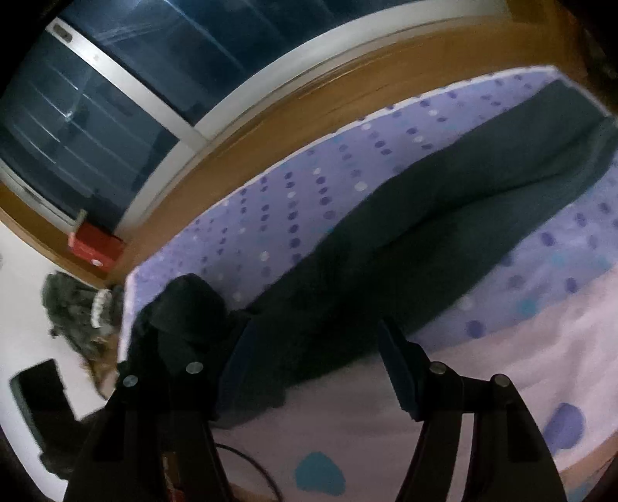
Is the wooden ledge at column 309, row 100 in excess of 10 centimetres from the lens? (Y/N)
Y.
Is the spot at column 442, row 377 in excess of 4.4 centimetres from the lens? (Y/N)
Y.
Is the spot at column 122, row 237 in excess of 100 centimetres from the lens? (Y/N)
N.
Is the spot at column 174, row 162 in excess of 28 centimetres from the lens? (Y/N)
Y.
